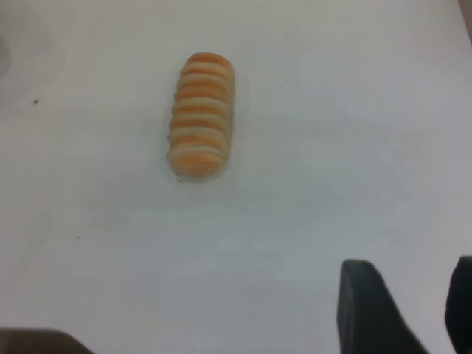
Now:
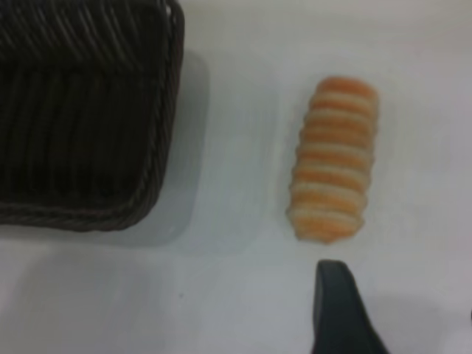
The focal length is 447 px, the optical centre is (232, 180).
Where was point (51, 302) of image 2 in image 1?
out of view
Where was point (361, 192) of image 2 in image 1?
[224, 133]
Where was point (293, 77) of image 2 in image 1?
[169, 61]
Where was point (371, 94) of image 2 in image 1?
[227, 64]
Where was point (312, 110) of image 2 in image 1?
[182, 77]
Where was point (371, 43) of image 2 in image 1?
[228, 36]
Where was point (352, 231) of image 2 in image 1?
[220, 160]
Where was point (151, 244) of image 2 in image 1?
[49, 198]
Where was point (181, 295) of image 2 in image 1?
[78, 236]
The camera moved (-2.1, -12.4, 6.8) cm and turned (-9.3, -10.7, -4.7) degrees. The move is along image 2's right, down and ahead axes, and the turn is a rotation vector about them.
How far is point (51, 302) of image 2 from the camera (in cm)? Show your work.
In image 1: out of view, so can't triangulate
Estimated depth ≈ 39.5 cm
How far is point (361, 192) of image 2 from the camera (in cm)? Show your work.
In image 1: (224, 133)
Lens distortion: small
With the camera's turn undone = (224, 133) rotated by (9.3, 10.7, 4.7) degrees = (317, 59)
Parallax in y = 59 - 192 = -133 px
Pixels from centre = 59 - 180 = -121 px
Depth = (focal length · move down - pixels from centre · move ahead) / parallax = (447 · (-12.4) - (-121) · 6.8) / (-133) = (-5542.8 - (-822.8)) / (-133) = -4720 / (-133) = 35.5 cm
